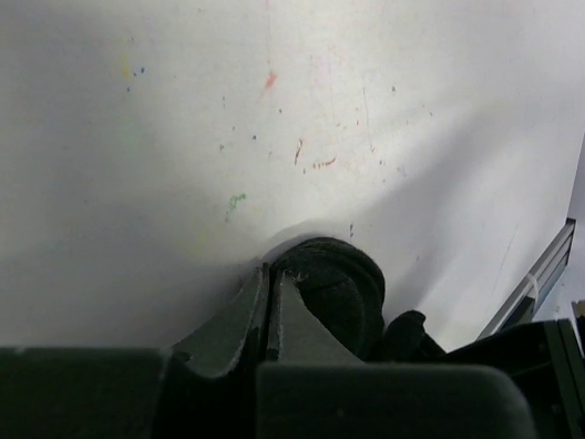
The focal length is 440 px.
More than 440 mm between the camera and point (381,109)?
No
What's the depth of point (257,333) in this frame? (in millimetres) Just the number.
89
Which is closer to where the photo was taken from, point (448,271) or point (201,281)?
point (201,281)
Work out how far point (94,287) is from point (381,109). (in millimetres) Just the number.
132
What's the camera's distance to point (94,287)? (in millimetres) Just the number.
109
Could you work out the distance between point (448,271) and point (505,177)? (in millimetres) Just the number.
99
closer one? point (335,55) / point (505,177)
point (335,55)
